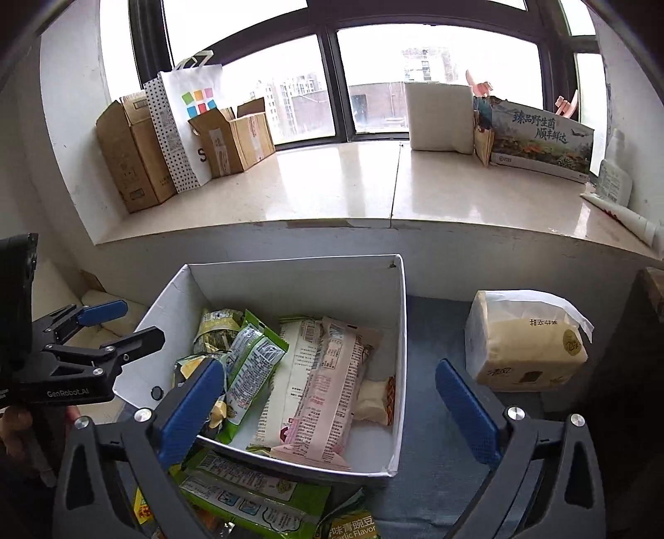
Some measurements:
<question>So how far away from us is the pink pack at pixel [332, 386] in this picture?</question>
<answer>I'd estimate 225 millimeters.</answer>
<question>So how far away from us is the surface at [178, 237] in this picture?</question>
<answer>I'd estimate 421 millimeters.</answer>
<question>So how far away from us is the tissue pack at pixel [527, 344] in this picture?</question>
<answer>I'd estimate 183 millimeters.</answer>
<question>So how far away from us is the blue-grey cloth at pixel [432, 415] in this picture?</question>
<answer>I'd estimate 232 millimeters.</answer>
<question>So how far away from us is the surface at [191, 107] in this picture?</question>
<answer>I'd estimate 536 millimeters.</answer>
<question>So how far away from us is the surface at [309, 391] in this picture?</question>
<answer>I'd estimate 230 millimeters.</answer>
